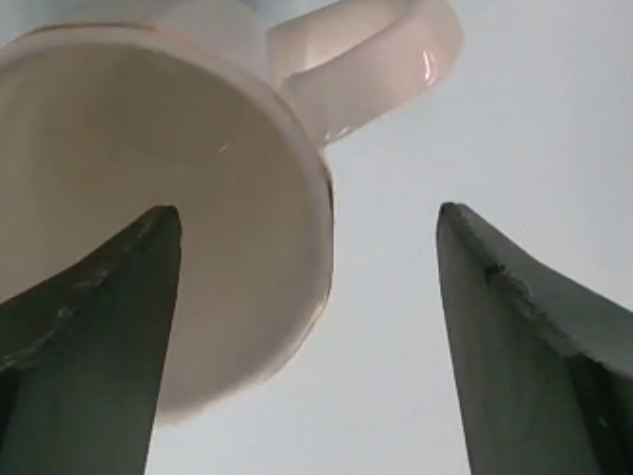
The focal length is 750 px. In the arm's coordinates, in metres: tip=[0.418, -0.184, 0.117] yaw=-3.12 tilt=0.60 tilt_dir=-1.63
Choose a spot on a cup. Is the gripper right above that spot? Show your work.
Cup: pixel (159, 98)
Where the gripper would land: (306, 220)
Gap right in the image ≈ -0.043 m
Gap up in the image ≈ 0.003 m
Image right, in the arm's axes = (cos(yaw), sin(yaw)) = (cos(-3.12), sin(-3.12)) = (-1.000, -0.022)
Image up, in the arm's axes = (-sin(yaw), cos(yaw)) = (0.022, -1.000)
Move = gap right * image right + gap up * image up = -0.043 * (-1.000, -0.022) + 0.003 * (0.022, -1.000) = (0.043, -0.002) m
Goal = tip + move = (0.418, -0.184) + (0.043, -0.002) = (0.461, -0.186) m
Length of the move = sqrt(0.043^2 + (-0.002)^2) = 0.043 m
Lined up (within 0.02 m)? 0.043 >= 0.02, so no
